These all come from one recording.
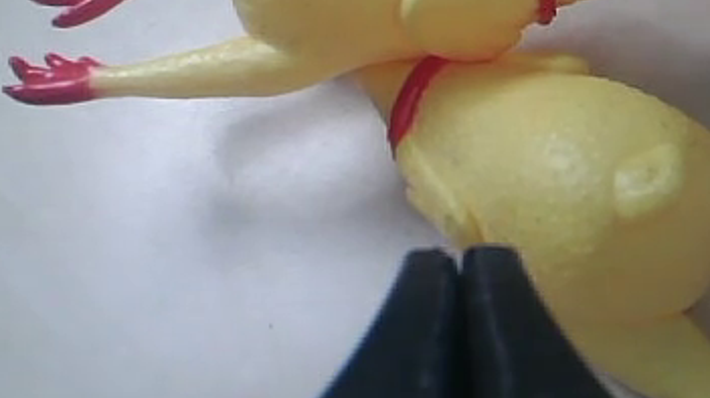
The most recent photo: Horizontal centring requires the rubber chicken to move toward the left.
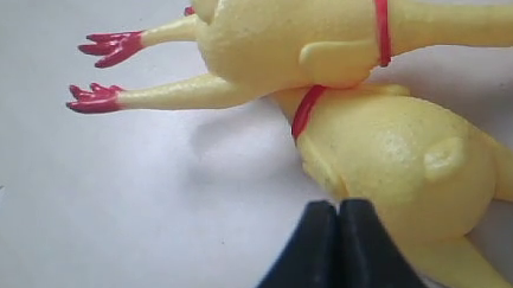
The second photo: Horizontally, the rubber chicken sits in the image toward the right.
